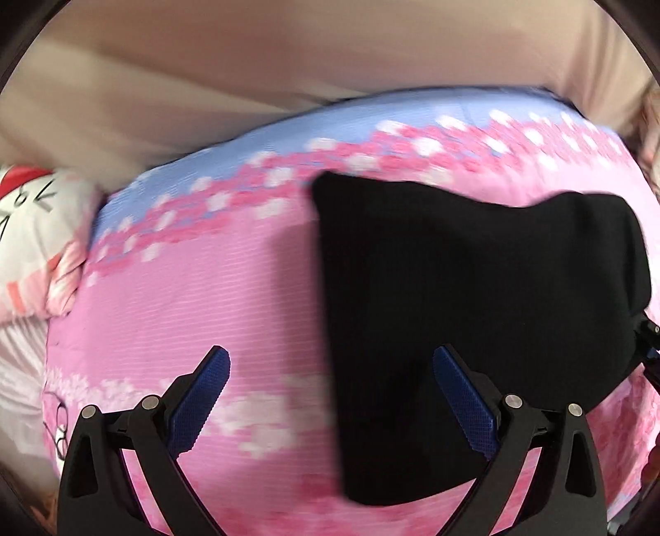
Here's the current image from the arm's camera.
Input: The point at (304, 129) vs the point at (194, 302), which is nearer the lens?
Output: the point at (194, 302)
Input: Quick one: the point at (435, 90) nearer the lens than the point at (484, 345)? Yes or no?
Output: no
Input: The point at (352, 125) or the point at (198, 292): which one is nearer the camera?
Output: the point at (198, 292)
